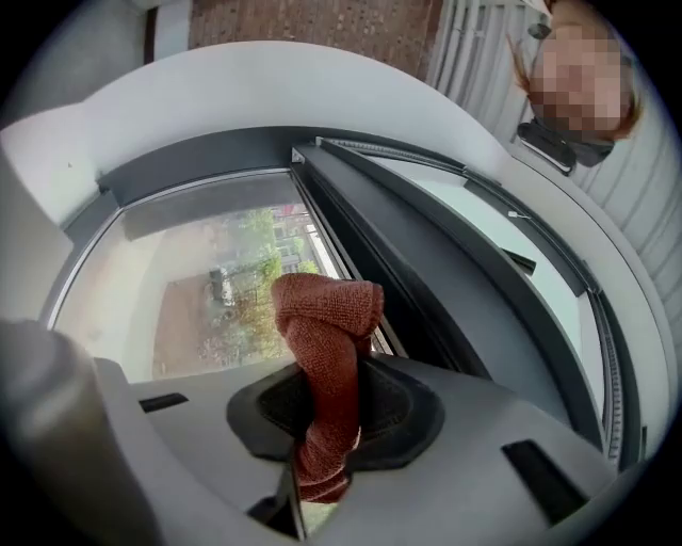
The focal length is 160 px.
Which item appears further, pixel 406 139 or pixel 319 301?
pixel 406 139

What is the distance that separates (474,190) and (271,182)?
2.975 feet

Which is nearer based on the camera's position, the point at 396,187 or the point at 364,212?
the point at 364,212

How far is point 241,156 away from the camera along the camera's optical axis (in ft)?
1.125

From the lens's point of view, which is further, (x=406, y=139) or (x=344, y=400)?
(x=406, y=139)

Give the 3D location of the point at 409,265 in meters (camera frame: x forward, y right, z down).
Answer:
(0.105, 0.048, -0.002)

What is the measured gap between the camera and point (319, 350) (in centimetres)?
7.7

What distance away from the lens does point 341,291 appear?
91 mm

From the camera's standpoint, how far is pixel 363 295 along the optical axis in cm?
8.9

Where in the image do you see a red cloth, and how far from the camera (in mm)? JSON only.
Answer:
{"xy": [325, 321], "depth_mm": 85}

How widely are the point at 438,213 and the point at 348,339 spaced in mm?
144

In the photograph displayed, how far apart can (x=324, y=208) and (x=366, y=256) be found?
0.118 m

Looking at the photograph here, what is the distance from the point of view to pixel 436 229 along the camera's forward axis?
14.1 cm

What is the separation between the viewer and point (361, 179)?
8.03 inches

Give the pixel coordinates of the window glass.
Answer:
[182,289]

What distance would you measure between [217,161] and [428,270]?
531 millimetres

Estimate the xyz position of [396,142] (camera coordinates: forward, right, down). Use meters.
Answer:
(0.485, 0.209, -0.464)

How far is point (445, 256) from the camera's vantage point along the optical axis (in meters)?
0.117

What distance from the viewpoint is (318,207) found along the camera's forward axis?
246 mm
